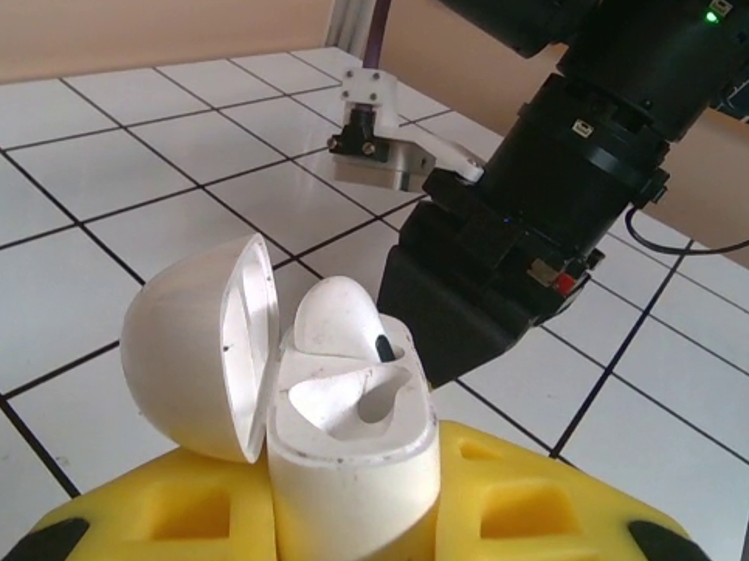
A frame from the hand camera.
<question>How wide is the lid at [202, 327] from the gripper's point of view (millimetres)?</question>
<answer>About 21 millimetres</answer>
